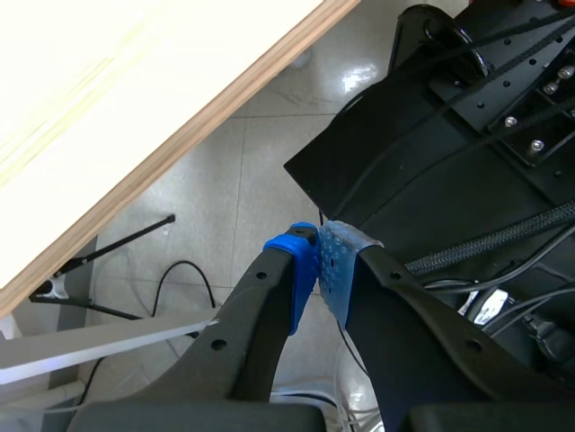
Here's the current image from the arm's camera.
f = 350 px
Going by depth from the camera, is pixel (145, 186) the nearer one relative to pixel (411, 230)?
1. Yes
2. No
1
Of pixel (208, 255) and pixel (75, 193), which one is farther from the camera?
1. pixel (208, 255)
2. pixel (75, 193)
1
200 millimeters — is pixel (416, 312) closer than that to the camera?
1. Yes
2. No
1
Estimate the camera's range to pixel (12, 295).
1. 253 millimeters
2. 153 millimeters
2
